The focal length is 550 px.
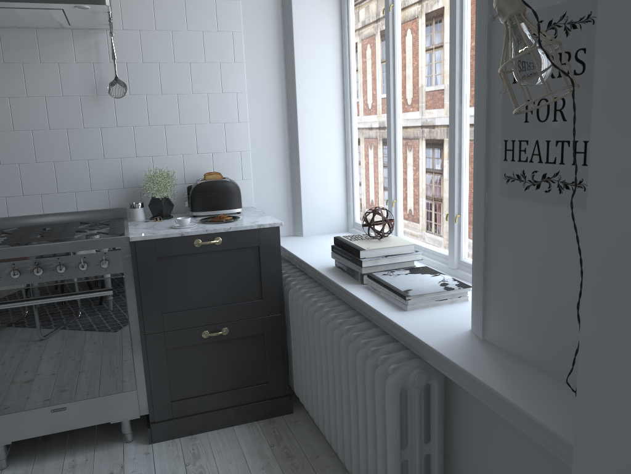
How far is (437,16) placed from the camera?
2329 mm

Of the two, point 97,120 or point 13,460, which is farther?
point 97,120

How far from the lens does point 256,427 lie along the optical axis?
2.79m

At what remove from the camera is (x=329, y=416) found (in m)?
2.41

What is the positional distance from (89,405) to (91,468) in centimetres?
28

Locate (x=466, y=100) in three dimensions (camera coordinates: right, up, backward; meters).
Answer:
(0.61, 0.55, -2.19)

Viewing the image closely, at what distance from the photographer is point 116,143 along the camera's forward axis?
2.97 meters

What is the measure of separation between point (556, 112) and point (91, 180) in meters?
2.45

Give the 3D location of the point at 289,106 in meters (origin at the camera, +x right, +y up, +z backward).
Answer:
(-0.15, 0.77, -3.24)

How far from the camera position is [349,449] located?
220 centimetres

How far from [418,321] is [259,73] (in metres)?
1.94

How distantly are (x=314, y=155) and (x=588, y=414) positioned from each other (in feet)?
8.21

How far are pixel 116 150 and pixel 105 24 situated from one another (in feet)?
2.09

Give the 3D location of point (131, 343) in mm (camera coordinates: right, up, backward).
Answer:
(-868, -502, -2580)

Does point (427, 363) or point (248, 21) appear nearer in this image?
point (427, 363)

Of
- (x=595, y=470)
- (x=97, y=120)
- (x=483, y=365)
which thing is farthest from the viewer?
(x=97, y=120)

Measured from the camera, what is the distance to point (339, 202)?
11.1 feet

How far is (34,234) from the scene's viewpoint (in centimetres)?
264

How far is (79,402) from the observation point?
2.54 m

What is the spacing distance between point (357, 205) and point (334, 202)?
14cm

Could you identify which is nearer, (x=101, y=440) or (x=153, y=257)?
(x=153, y=257)

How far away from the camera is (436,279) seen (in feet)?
6.96

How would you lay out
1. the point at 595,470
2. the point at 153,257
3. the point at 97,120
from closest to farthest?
the point at 595,470
the point at 153,257
the point at 97,120
